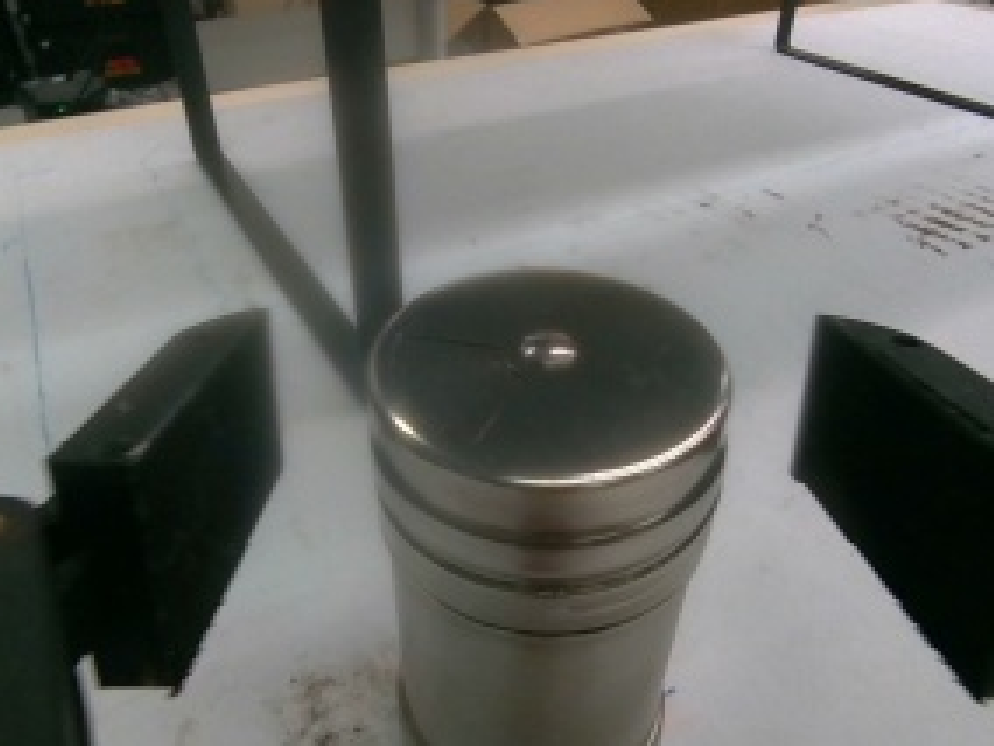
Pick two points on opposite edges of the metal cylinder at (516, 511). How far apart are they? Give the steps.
Physical span ≈ 3.5 cm
Endpoints: (383, 511), (712, 511)
Span in pixels = 712 - 383 = 329 px
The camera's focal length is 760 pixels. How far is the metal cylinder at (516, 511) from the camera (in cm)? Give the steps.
Depth = focal length × physical span / span in pixels = 760 × 3.5 / 329 = 8.1 cm
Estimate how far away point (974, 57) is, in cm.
45.9
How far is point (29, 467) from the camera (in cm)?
18.4
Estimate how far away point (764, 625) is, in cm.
14.7
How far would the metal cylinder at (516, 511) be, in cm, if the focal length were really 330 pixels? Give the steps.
Depth = focal length × physical span / span in pixels = 330 × 3.5 / 329 = 3.5 cm
